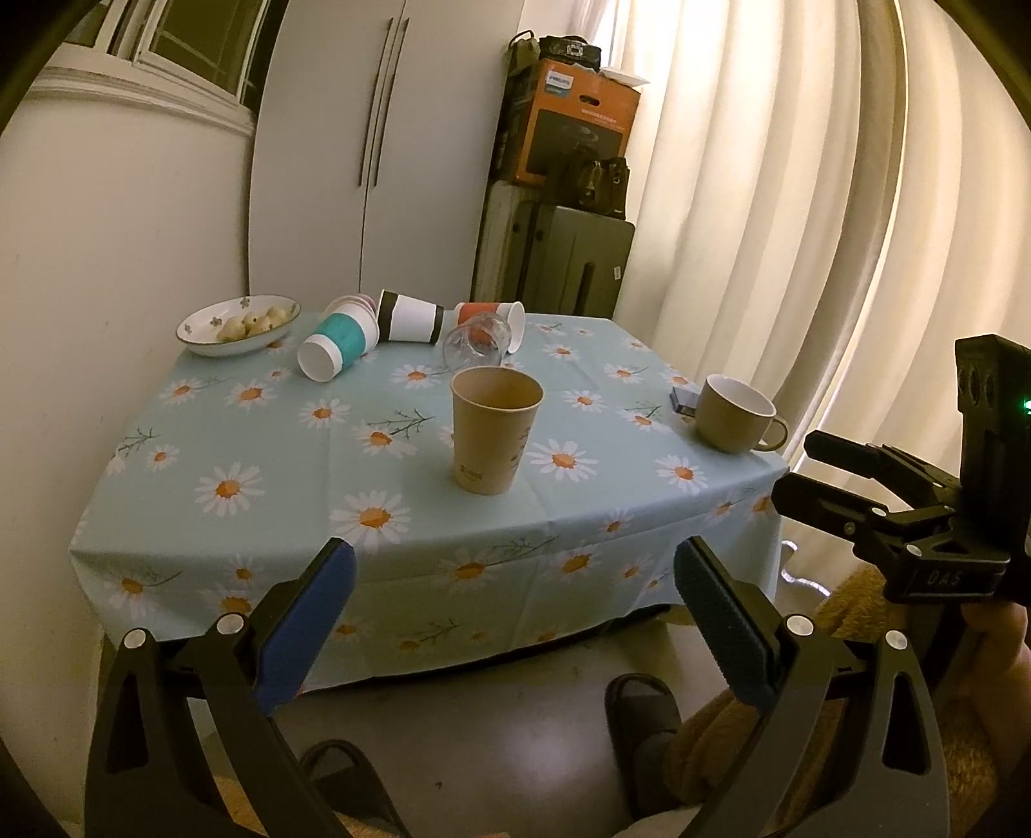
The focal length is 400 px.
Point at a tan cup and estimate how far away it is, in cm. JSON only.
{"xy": [491, 428], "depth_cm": 27.9}
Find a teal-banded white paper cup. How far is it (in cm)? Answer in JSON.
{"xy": [348, 332], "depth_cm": 42.3}
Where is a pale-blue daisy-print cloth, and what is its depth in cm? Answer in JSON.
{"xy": [245, 463], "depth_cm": 29.1}
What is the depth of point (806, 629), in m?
0.062
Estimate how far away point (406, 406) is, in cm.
41.3
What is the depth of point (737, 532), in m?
0.468
